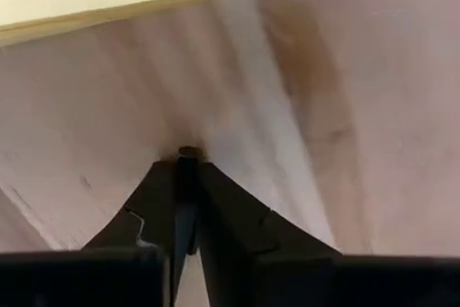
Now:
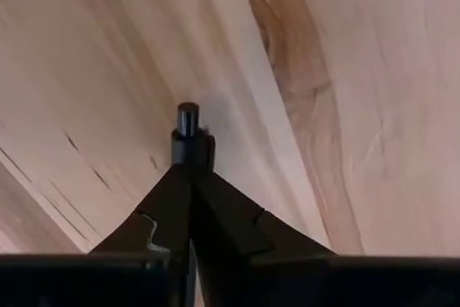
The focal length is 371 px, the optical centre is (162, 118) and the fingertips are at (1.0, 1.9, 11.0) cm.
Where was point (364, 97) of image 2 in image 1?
[386, 139]
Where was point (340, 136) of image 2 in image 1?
[360, 178]
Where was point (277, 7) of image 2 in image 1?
[299, 53]
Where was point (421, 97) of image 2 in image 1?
[445, 136]
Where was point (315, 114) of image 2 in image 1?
[335, 157]
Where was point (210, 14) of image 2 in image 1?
[231, 60]
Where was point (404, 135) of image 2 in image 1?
[427, 173]
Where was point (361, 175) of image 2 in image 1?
[382, 216]
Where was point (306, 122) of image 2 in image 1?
[325, 165]
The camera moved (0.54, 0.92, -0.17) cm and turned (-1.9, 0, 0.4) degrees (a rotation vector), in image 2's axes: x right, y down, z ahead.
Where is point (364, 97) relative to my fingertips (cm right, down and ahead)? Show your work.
Same point in image 1: (386, 139)
Lens distortion: small
Corrected for the turn = (386, 139) rotated by (1.9, 0, -0.4) degrees = (386, 125)
Parallax in y = 125 - 97 = 28 px
Pixels from centre = 125 - 118 = 7 px
Depth = (focal length * move down - pixels from centre * move ahead) / parallax = (371 * 0.92 - 7 * (-0.17)) / 28 = (341.32 - (-1.19)) / 28 = 342.51 / 28 = 12.2 cm
Right of the camera = (x - centre x) * depth / focal length = (364 - 162) * 12.2 / 371 = 6.6 cm
Down from the camera = (y - centre y) * depth / focal length = (97 - 118) * 12.2 / 371 = -0.7 cm
Offset = (right, down, depth) - fingertips = (6.6, -0.7, 12.2) - (1.0, 1.9, 11.0) = (5.6, -2.6, 1.2) cm
Between the fingers? no
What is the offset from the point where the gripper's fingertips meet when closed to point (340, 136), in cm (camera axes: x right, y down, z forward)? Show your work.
Same point in image 1: (360, 178)
Lens distortion: small
Corrected for the turn = (360, 178) rotated by (1.9, 0, -0.4) degrees = (359, 164)
Parallax in y = 164 - 136 = 28 px
Pixels from centre = 164 - 118 = 46 px
Depth = (focal length * move down - pixels from centre * move ahead) / parallax = (371 * 0.92 - 46 * (-0.17)) / 28 = (341.32 - (-7.82)) / 28 = 349.14 / 28 = 12.5 cm
Right of the camera = (x - centre x) * depth / focal length = (340 - 162) * 12.5 / 371 = 6.0 cm
Down from the camera = (y - centre y) * depth / focal length = (136 - 118) * 12.5 / 371 = 0.6 cm
Offset = (right, down, depth) - fingertips = (6.0, 0.6, 12.5) - (1.0, 1.9, 11.0) = (5.0, -1.3, 1.5) cm
Between the fingers? no
